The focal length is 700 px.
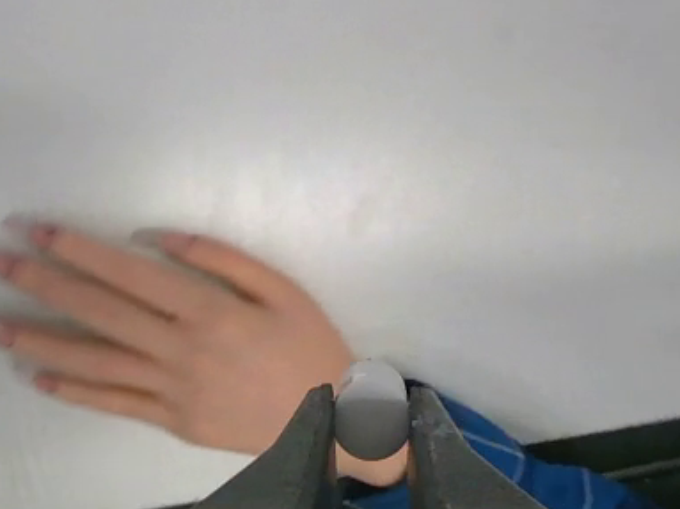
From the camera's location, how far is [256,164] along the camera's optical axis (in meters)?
0.336

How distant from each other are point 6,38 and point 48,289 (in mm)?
105

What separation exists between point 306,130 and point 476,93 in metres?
0.094

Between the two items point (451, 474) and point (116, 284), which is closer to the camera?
point (451, 474)

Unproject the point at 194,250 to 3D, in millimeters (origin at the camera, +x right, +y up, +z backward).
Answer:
(-64, 1, -314)

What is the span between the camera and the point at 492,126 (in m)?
0.371

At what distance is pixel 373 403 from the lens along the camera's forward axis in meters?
0.128

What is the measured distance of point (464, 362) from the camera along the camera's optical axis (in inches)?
14.92

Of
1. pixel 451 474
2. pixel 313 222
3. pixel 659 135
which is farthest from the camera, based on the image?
pixel 659 135

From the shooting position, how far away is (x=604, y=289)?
1.322 feet

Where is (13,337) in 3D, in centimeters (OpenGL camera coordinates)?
(-13.6, -3.5, -29.6)

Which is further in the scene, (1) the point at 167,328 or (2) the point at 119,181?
(2) the point at 119,181

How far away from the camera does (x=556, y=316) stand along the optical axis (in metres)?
0.395

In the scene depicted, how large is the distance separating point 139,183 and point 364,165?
0.353 feet

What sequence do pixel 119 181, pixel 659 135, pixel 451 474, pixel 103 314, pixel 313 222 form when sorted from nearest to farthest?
pixel 451 474, pixel 103 314, pixel 119 181, pixel 313 222, pixel 659 135

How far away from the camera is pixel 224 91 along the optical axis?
329mm

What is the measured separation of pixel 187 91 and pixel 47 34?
60mm

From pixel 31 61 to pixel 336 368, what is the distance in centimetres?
18.4

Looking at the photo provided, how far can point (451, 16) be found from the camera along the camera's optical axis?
1.177ft

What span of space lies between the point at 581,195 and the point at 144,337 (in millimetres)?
249

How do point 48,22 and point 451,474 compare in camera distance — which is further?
point 48,22

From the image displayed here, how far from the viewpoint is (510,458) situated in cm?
33.5

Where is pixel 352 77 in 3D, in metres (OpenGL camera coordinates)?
(0.007, 0.085, -0.346)
